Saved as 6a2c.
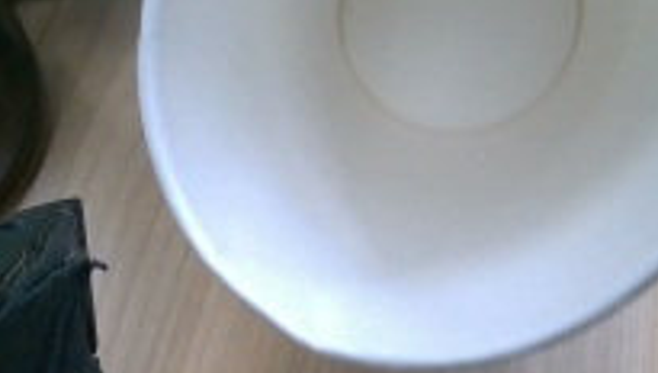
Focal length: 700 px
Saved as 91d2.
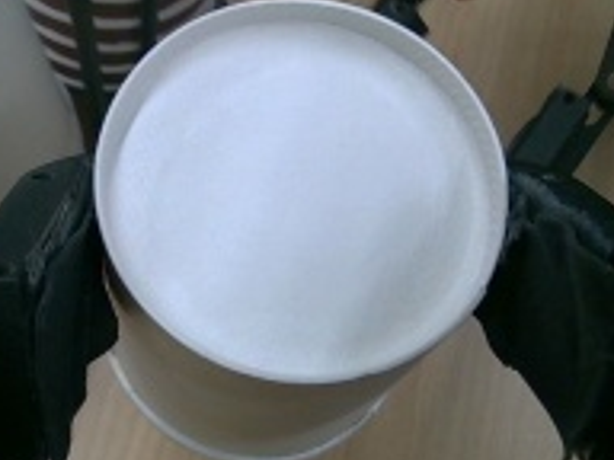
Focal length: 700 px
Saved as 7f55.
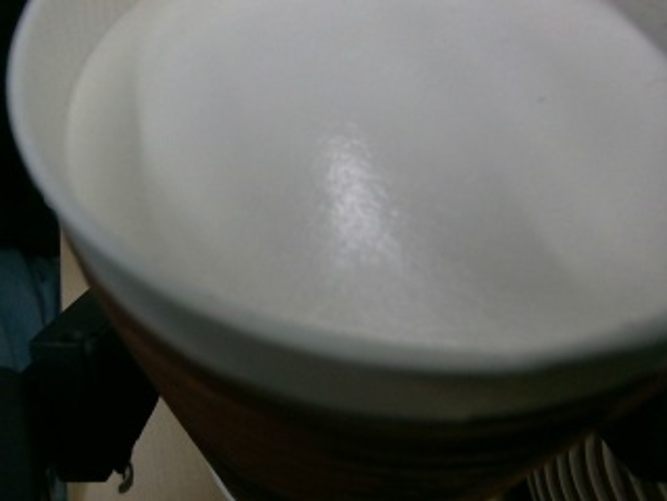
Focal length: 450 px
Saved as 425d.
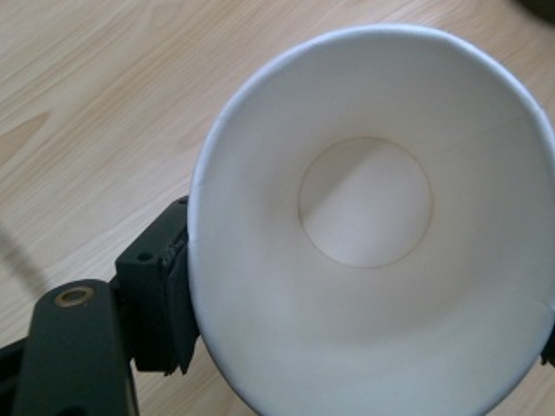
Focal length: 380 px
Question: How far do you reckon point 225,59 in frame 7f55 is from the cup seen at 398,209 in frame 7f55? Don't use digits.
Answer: Five centimetres

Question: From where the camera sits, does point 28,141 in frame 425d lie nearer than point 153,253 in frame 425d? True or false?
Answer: False

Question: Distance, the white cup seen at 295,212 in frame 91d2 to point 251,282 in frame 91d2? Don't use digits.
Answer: One centimetre

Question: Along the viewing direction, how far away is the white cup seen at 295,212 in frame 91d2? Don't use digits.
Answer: Nine centimetres

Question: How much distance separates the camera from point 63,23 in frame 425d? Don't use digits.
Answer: Nineteen centimetres

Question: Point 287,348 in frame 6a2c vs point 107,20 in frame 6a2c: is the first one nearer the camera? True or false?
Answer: True

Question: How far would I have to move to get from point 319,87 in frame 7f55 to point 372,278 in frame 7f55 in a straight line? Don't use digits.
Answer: Four centimetres

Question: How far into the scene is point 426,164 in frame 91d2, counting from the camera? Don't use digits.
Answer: Nine centimetres

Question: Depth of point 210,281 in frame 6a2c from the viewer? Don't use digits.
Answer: Twenty centimetres

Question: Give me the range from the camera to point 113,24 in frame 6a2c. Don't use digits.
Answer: Twenty-three centimetres

